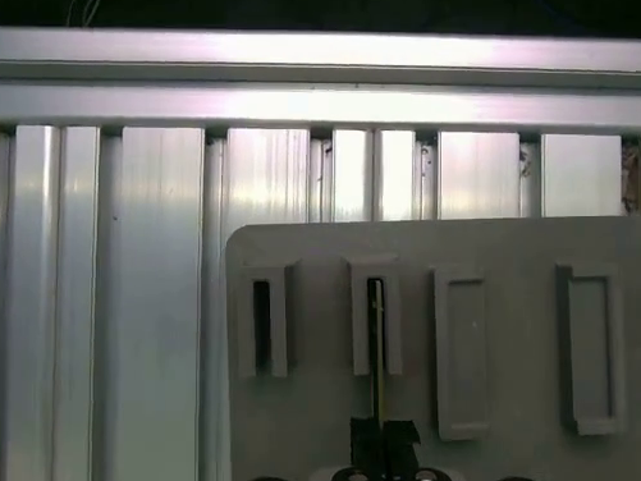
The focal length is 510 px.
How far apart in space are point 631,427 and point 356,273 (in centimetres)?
11.6

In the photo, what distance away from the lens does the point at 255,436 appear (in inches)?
7.18

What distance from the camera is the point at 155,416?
0.625 feet

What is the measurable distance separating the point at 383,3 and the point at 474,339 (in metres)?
1.00

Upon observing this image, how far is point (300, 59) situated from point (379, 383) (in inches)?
4.80

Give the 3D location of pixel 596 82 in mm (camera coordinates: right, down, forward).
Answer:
(108, -62, 192)

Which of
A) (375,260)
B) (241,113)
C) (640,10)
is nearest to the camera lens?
(375,260)

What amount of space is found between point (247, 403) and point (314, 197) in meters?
0.08

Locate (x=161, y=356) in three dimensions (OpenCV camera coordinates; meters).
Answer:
(-0.059, 0.043, 0.192)

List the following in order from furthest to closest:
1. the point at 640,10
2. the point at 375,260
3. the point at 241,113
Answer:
1. the point at 640,10
2. the point at 241,113
3. the point at 375,260

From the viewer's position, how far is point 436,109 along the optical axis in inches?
7.57

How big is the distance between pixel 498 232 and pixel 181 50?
0.449ft

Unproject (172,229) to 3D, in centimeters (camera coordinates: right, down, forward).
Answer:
(-5.6, -0.4, 19.4)

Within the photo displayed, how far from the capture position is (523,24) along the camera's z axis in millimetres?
1016

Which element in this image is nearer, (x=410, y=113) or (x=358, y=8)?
(x=410, y=113)

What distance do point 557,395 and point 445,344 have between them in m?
0.05

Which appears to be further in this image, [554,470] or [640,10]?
[640,10]

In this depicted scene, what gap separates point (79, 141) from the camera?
197mm

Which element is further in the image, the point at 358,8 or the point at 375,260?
the point at 358,8

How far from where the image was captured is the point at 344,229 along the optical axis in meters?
0.18

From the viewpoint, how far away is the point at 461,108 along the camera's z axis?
0.630 feet

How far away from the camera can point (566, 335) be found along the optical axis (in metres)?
0.17

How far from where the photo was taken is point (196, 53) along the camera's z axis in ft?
0.64
